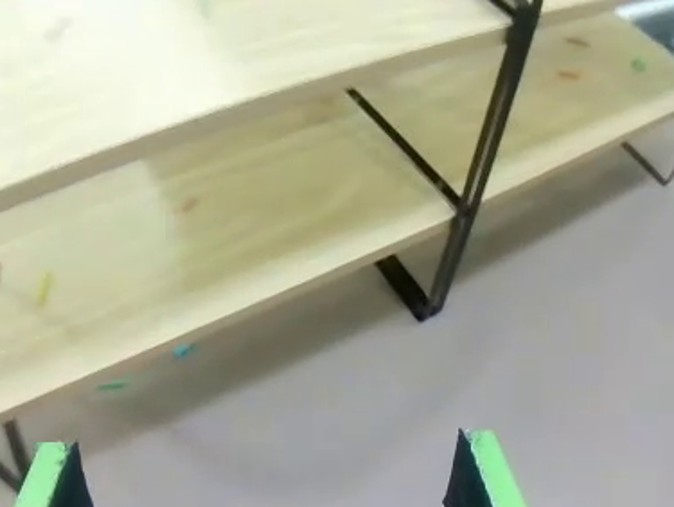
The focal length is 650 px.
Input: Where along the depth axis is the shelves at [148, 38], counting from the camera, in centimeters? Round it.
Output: 34
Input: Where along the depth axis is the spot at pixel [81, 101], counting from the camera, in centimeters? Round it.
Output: 30
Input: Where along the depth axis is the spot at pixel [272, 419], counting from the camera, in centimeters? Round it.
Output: 56
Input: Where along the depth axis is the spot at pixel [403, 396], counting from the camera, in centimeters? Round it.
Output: 59
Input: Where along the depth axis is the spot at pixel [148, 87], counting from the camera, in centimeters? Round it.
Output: 31
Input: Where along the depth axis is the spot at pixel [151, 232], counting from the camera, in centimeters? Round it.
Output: 48
